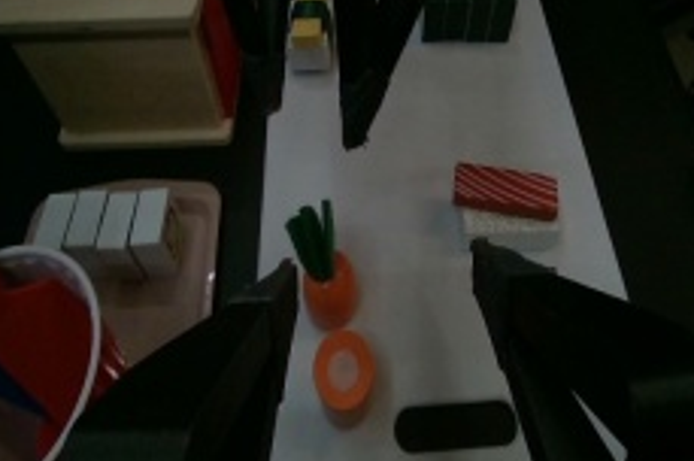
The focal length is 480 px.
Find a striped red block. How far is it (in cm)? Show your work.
Position in the image: (480, 186)
Opposite edges: (456, 184), (555, 199)
Size in the image = √((555 − 456)² + (199 − 184)²) = 100 px
Physical size ≈ 7.1 cm
Distance = focal length × physical size / size in the image = 480 × 7.1 / 100 = 34.1 cm
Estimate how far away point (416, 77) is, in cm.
44.7
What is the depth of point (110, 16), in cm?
32.6
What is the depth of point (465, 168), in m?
0.357
